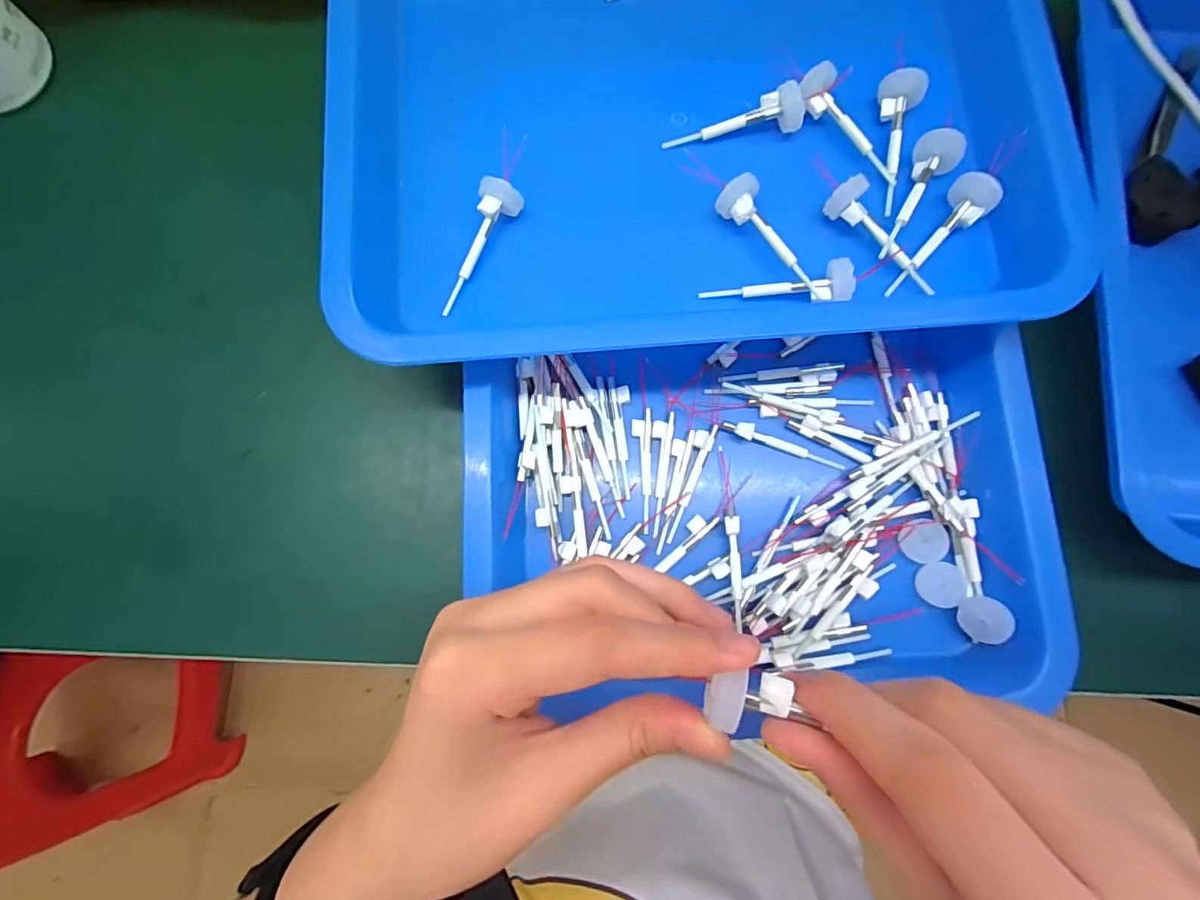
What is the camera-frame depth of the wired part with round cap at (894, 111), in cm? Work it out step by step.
Edge pixels: (926, 71), (884, 215)
Real size parallel to the image plane ≈ 7.1 cm
Apparent size = √((926 - 884)² + (215 - 71)²) = 150 px
Focal length ≈ 520 px
Depth = focal length × real size / apparent size = 520 × 7.1 / 150 = 24.6 cm
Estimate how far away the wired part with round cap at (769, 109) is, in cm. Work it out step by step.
Edge pixels: (663, 149), (798, 82)
Real size parallel to the image plane ≈ 7.3 cm
Apparent size = √((798 - 663)² + (149 - 82)²) = 151 px
Depth = focal length × real size / apparent size = 520 × 7.3 / 151 = 25.1 cm
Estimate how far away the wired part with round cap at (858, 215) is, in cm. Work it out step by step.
Edge pixels: (857, 174), (929, 295)
Real size parallel to the image plane ≈ 6.5 cm
Apparent size = √((929 - 857)² + (295 - 174)²) = 141 px
Depth = focal length × real size / apparent size = 520 × 6.5 / 141 = 24.0 cm
